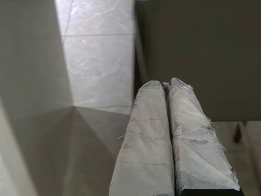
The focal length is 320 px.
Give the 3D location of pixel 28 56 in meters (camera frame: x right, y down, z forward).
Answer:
(-0.224, -0.092, 0.700)

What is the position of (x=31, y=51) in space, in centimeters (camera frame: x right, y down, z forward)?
(-22.7, -10.6, 72.8)

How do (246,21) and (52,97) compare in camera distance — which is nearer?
(246,21)

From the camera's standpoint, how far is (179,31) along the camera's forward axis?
0.424 meters

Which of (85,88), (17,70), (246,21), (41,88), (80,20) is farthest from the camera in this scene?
(80,20)

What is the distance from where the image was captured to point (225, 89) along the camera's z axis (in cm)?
49.3

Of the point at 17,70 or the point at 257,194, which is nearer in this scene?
the point at 17,70

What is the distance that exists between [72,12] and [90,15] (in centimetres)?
12.3

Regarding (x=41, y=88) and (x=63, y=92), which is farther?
(x=63, y=92)

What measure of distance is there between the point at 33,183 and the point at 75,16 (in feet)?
4.802

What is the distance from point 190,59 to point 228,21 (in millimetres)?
72

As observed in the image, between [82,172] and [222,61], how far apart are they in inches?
31.07

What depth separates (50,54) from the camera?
36.29 inches

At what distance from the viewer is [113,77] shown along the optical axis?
151.6cm

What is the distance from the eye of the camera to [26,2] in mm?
700

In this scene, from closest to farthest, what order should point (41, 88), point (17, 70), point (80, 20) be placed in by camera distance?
point (17, 70) → point (41, 88) → point (80, 20)

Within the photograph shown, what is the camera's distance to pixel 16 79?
0.622 metres

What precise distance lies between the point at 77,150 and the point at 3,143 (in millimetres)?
599

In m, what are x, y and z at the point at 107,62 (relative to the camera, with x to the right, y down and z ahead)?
(-0.117, -0.183, 1.614)

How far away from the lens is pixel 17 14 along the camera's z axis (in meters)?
0.630

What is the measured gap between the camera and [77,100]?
1391 millimetres

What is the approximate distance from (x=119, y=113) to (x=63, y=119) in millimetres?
293

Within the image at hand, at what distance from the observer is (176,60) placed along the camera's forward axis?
45.3 cm
